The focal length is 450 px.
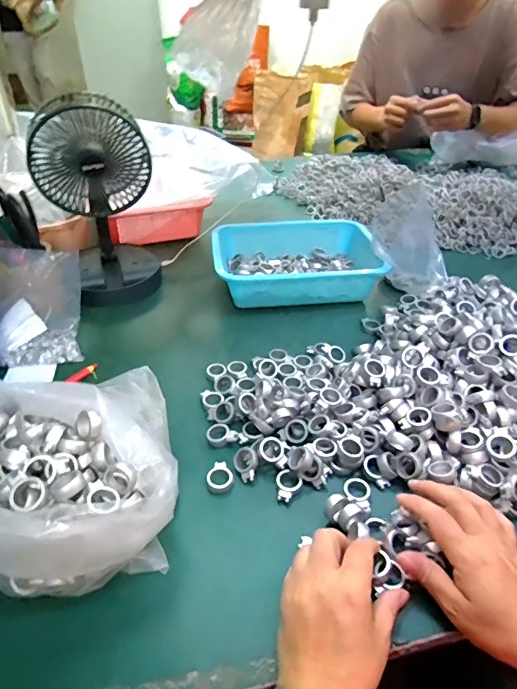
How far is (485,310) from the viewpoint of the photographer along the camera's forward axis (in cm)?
55.4

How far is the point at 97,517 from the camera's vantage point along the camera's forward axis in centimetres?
34.2

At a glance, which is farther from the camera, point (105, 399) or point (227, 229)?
point (227, 229)

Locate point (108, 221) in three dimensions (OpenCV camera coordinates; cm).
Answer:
(-26.2, -21.5, 79.0)

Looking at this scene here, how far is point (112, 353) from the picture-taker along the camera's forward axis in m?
0.605

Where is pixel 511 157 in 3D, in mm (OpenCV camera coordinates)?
(651, -482, 1166)

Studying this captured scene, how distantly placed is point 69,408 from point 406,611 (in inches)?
12.91

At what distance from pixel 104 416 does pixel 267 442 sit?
166 mm

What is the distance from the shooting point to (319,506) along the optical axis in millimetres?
442

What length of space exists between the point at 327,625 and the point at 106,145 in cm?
63.9

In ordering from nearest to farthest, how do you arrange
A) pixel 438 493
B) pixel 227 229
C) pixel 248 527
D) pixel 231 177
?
1. pixel 438 493
2. pixel 248 527
3. pixel 227 229
4. pixel 231 177

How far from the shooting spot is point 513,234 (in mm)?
830

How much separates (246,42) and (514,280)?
0.583 m

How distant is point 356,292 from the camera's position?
69.5cm

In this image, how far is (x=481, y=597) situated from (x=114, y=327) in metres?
0.541

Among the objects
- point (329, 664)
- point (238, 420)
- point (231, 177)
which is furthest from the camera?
point (231, 177)

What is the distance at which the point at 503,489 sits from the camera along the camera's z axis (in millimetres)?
412

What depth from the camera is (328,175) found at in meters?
1.032

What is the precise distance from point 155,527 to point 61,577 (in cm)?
7.8

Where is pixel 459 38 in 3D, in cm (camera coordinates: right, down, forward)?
(52.7, -80.1, 118.6)

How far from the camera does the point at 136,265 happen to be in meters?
0.747

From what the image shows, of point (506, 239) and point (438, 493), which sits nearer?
point (438, 493)
